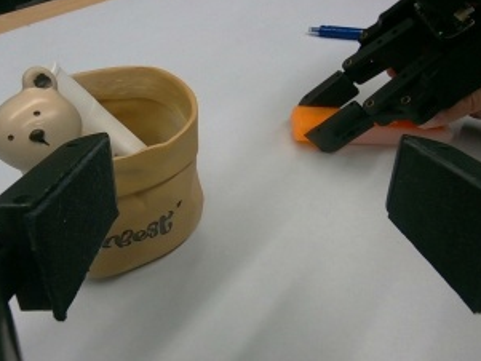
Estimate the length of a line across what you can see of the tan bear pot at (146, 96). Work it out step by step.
Physical size ≈ 9.6 cm
Edges: (133, 67), (149, 260)
Size in pixels = √((149 - 133)² + (260 - 67)²) = 194 px
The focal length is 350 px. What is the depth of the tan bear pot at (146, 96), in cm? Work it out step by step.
Distance = focal length × physical size / size in pixels = 350 × 9.6 / 194 = 17.3 cm
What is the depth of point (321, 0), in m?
0.444
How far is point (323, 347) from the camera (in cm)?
15.7
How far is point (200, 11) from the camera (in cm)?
41.0
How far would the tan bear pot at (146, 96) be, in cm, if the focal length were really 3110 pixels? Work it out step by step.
Distance = focal length × physical size / size in pixels = 3110 × 9.6 / 194 = 153.9 cm
